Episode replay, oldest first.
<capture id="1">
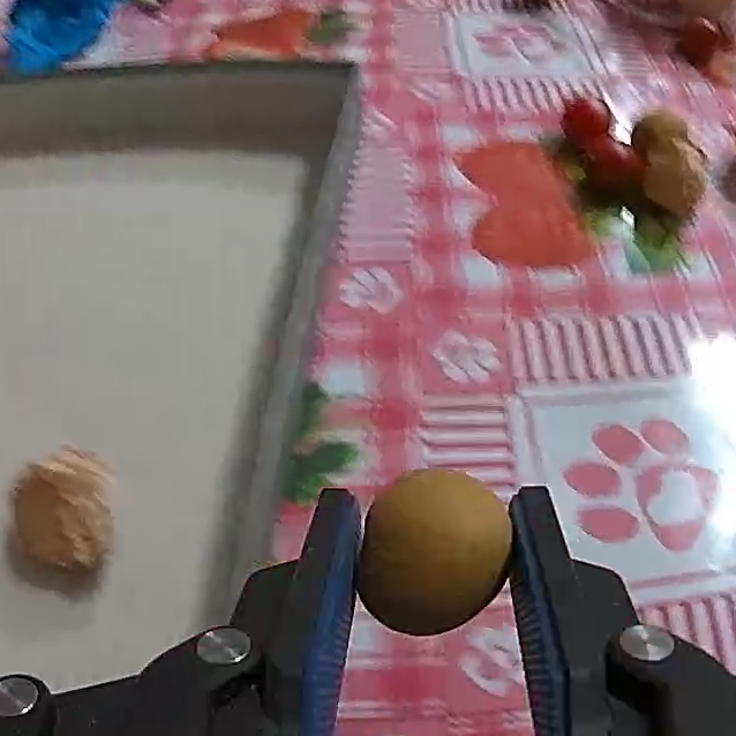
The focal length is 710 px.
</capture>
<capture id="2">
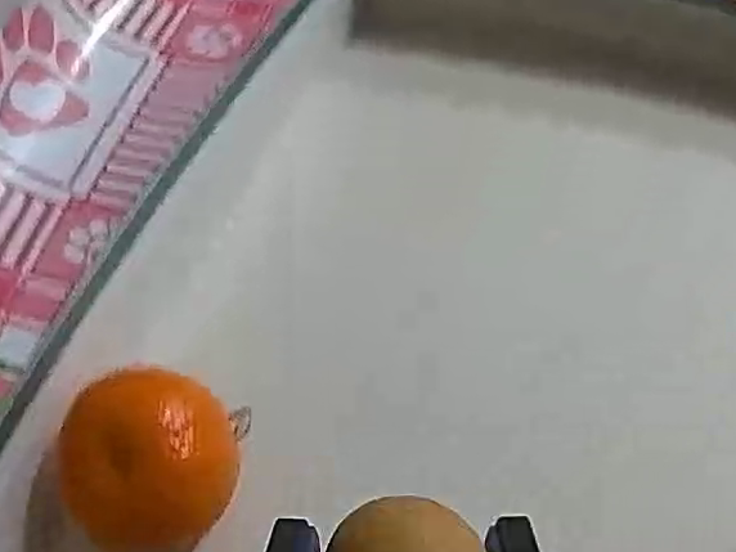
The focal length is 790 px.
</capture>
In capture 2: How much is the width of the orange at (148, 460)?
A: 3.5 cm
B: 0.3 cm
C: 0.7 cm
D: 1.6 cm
A: 3.5 cm
